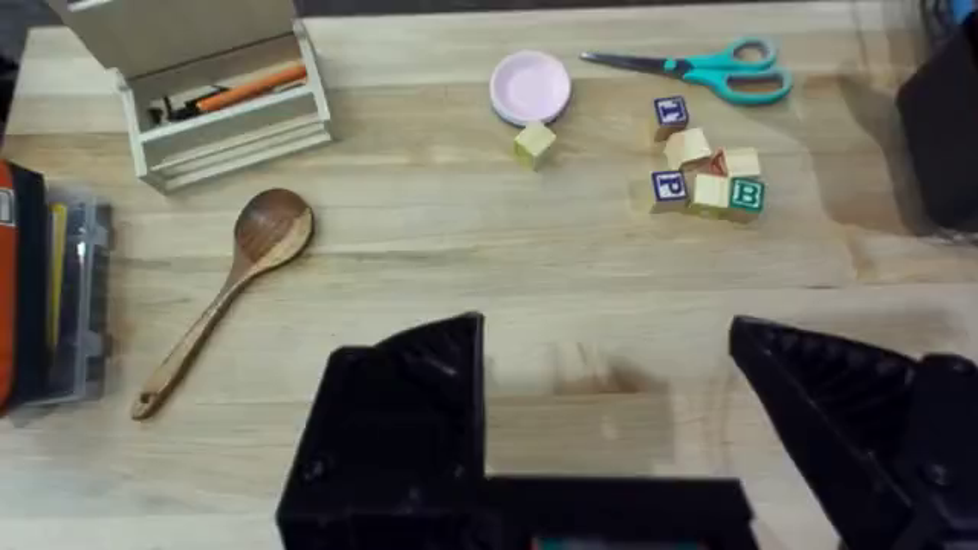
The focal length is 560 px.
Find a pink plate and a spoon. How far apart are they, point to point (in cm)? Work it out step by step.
Pink plate: pixel (531, 81), depth ≈ 56.4 cm
Spoon: pixel (272, 226), depth ≈ 52.5 cm
Gap across the image ≈ 28.9 cm
Depth gap = 56.4 − 52.5 = 3.9 cm
Straight-line distance = √(gap across the image² + depth gap²) = √(28.9² + 3.9²) = 29.2 cm
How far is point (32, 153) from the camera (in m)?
0.57
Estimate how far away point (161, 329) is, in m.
0.52
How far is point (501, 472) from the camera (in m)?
0.47
